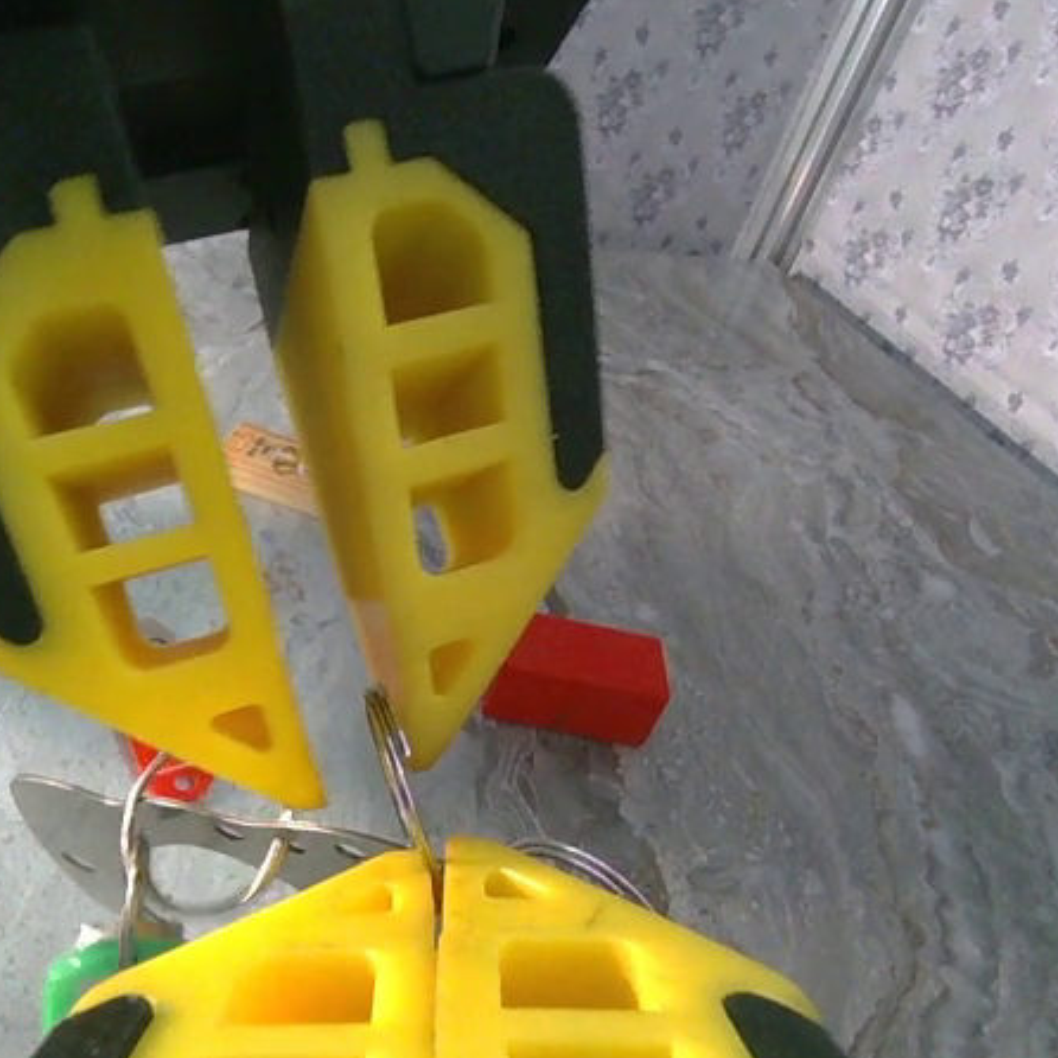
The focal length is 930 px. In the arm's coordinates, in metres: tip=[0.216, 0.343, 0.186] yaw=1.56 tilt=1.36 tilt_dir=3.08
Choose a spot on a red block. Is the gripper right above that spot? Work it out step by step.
Red block: pixel (582, 679)
Spot straight below the gripper: below the picture
Error right in the picture ≈ 0.083 m
Error up in the picture ≈ 0.169 m
Picture right, in the arm's axes = (cos(yaw), sin(yaw)) = (cos(1.56), sin(1.56)) = (0.011, 1.000)
Picture up, in the arm's axes = (-sin(yaw), cos(yaw)) = (-1.000, 0.011)
Move = error right × picture right + error up × picture up = 0.083 × (0.011, 1.000) + 0.169 × (-1.000, 0.011) = (-0.168, 0.085) m
Goal = tip + move = (0.216, 0.343) + (-0.168, 0.085) = (0.048, 0.428) m
Distance to move = √((-0.168)² + 0.085²) = 0.188 m
Lined up (within 0.02 m)? 0.188 ≥ 0.02, so no
